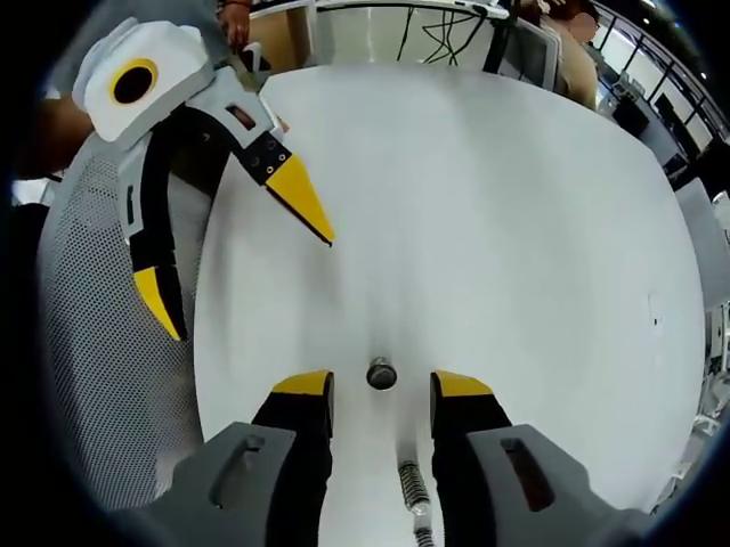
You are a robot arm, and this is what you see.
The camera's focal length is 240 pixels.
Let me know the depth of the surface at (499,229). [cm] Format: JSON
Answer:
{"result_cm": 20.3}
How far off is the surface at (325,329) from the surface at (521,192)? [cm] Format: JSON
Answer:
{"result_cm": 23.9}
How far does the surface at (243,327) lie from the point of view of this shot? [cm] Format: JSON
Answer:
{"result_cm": 17.5}
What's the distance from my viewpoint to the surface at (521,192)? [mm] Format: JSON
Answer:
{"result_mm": 218}
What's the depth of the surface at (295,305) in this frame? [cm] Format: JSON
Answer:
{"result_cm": 18.2}
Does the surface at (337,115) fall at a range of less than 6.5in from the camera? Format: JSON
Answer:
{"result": false}
